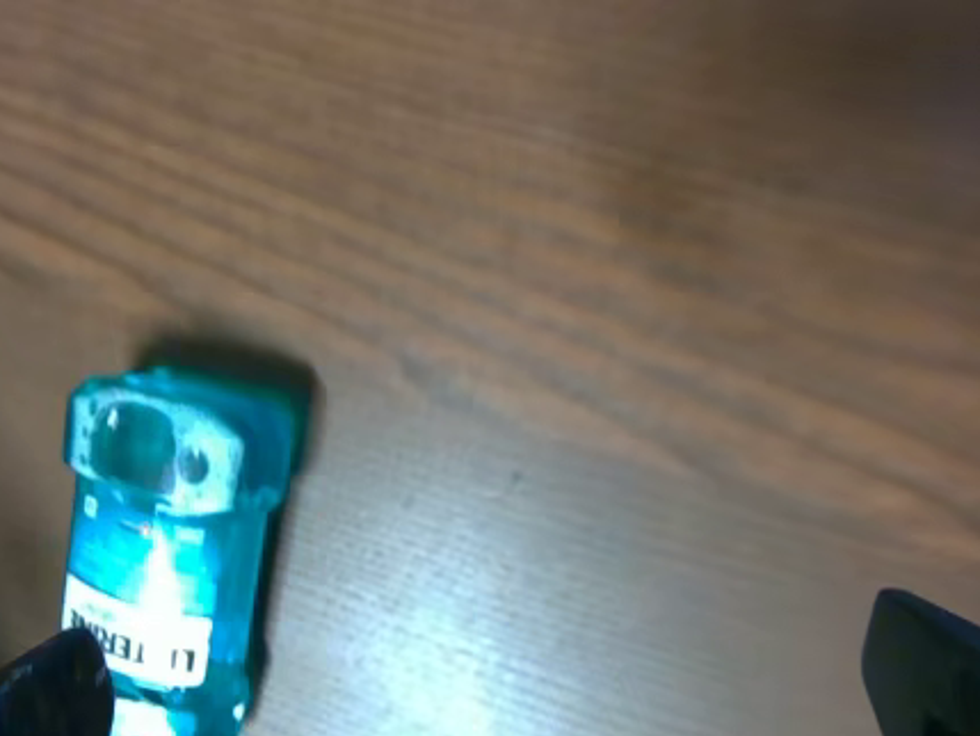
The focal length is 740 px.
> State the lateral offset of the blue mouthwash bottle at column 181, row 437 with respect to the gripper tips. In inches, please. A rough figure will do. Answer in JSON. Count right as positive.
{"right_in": -4}
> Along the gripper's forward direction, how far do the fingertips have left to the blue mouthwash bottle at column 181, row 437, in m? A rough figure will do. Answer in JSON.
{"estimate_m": 0.14}
